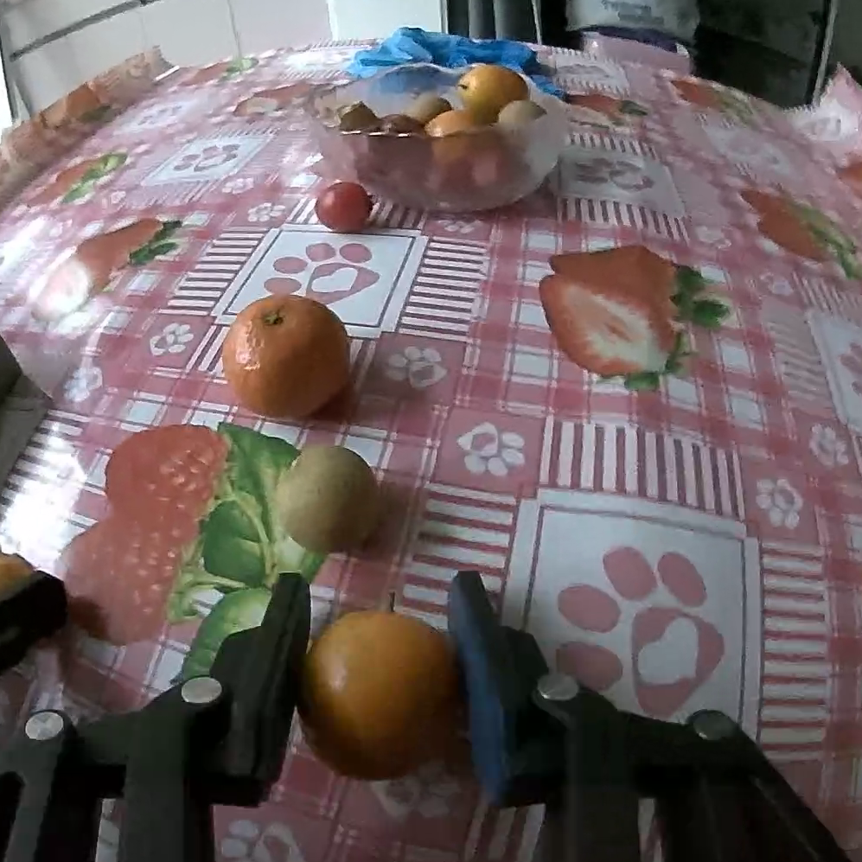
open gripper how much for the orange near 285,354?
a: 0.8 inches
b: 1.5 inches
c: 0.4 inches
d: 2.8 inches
b: 1.5 inches

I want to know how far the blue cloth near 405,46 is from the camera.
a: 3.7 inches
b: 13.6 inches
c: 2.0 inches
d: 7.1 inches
b: 13.6 inches

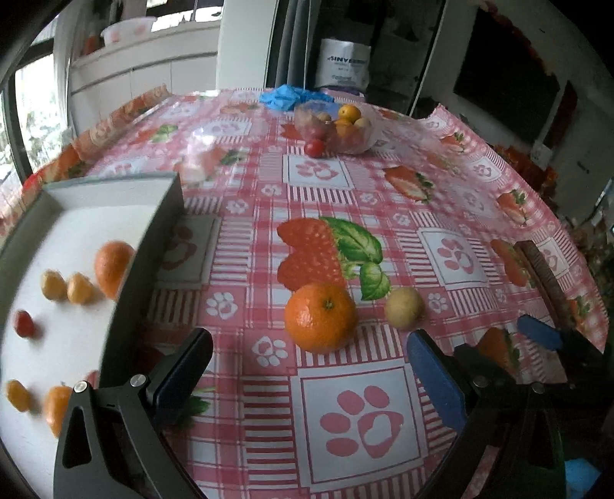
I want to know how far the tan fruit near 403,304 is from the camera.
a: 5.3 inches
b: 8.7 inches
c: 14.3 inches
a: 5.3 inches

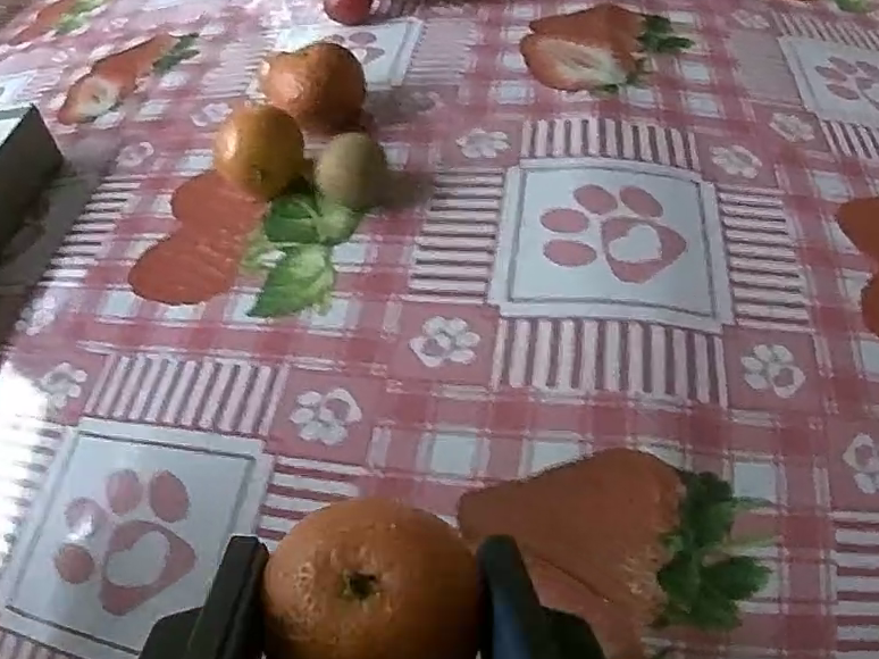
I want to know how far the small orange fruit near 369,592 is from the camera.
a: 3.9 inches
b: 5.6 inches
a: 3.9 inches

